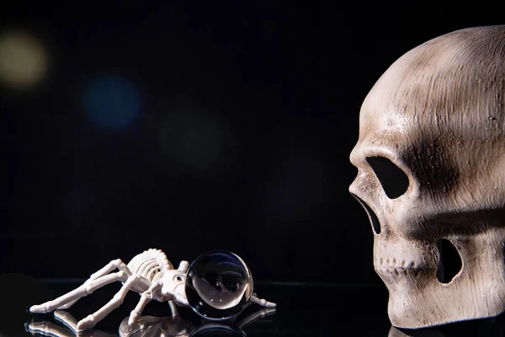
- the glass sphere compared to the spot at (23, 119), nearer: glass sphere
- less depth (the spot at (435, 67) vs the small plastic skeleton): spot at (435, 67)
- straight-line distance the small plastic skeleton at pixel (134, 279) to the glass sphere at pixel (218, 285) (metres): 0.078
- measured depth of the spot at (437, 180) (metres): 0.538
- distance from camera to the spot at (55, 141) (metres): 0.774
